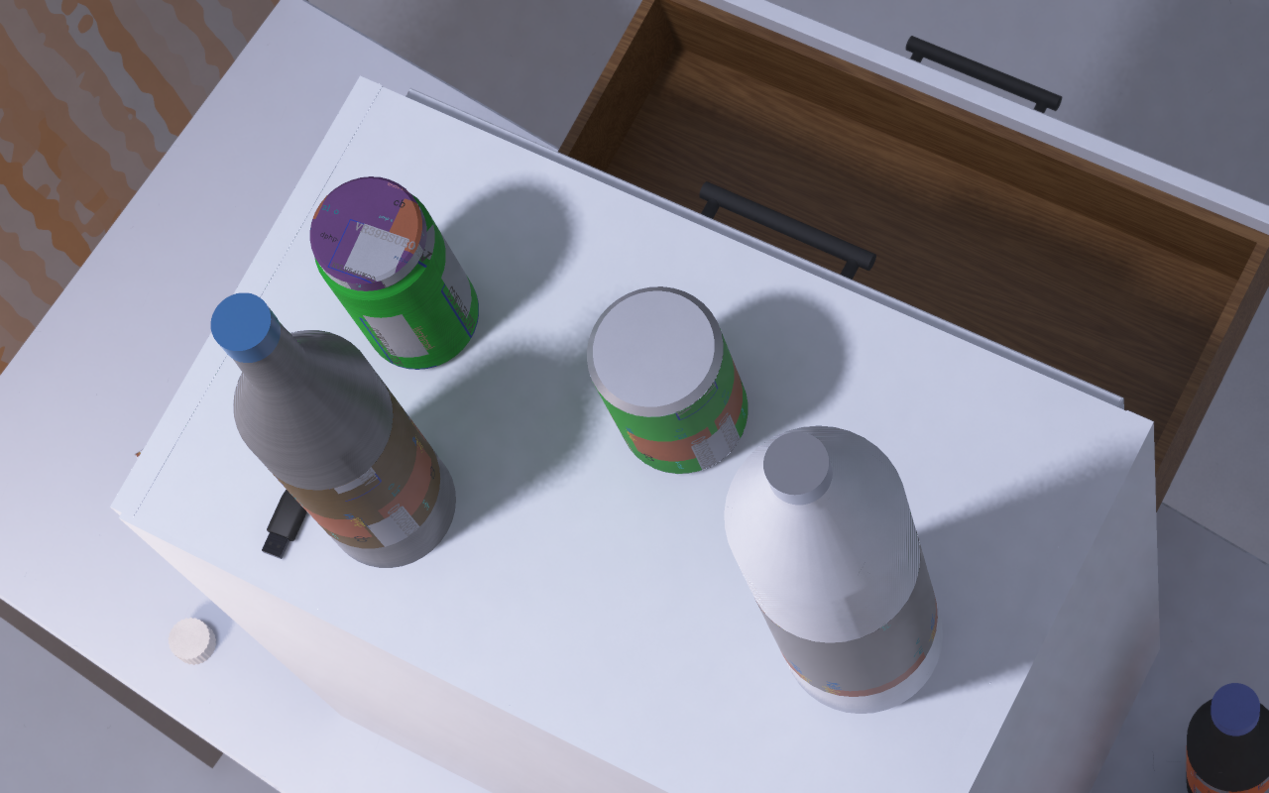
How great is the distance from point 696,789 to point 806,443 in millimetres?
339

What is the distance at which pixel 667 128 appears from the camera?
2.208 metres

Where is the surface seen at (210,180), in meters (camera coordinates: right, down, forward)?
(-0.333, -0.169, 2.416)

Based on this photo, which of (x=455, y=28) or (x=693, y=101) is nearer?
(x=693, y=101)

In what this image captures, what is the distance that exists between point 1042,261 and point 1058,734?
0.393m

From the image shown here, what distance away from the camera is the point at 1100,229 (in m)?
2.128

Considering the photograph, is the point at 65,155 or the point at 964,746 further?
the point at 65,155

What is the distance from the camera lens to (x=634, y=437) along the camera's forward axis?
1684mm

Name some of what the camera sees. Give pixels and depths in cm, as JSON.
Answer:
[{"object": "bottle", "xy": [836, 567], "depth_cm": 144.0}]

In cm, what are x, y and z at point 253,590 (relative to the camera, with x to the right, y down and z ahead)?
(-22.1, 11.2, 177.9)

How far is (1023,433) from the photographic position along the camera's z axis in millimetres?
1708

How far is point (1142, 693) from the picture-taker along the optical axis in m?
2.161

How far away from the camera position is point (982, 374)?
1723 mm

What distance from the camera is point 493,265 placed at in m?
1.795

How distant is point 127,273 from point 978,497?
0.926 m

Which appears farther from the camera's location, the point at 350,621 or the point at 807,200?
the point at 807,200

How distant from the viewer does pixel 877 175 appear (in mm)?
2169

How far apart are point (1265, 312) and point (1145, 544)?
4.318 ft
